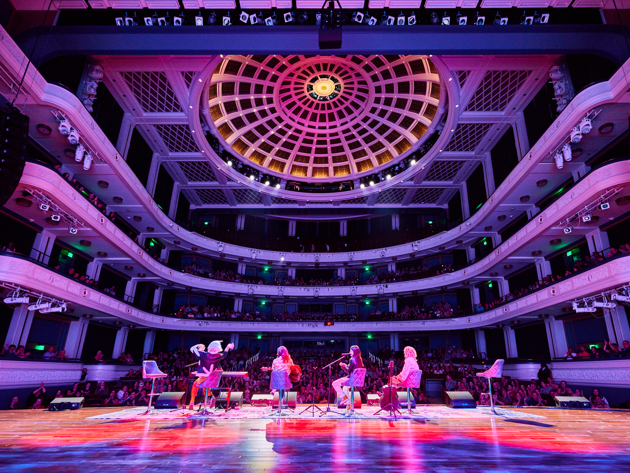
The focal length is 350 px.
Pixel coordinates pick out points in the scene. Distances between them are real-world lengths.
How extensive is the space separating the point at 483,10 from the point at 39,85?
55.0 ft

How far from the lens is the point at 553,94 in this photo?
57.0 ft

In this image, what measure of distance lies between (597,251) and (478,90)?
10.3 m

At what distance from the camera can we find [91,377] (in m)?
18.7

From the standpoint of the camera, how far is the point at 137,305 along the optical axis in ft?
75.0

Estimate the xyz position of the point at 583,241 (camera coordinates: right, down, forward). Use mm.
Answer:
(13122, 235, 16750)

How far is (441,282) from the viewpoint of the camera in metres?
26.8

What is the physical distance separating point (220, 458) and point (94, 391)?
52.9ft

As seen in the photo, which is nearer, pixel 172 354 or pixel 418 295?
pixel 172 354

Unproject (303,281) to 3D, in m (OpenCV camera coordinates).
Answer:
(-1.01, 4.04, 32.08)

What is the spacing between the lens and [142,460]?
433cm

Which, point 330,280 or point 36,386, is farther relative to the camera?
point 330,280

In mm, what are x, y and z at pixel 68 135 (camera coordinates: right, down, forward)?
(-9841, -4034, 14439)

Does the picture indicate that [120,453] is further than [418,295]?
No

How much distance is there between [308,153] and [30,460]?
28.3m

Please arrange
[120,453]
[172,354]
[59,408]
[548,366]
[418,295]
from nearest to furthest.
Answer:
[120,453] < [59,408] < [548,366] < [172,354] < [418,295]

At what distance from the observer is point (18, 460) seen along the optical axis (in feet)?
14.1

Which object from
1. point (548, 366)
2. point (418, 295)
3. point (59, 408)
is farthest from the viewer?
point (418, 295)

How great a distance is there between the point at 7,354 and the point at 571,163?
2477 cm

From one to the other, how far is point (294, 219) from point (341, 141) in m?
10.6

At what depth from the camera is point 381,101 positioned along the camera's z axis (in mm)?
25124

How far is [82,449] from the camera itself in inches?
194

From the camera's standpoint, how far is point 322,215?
36746 millimetres
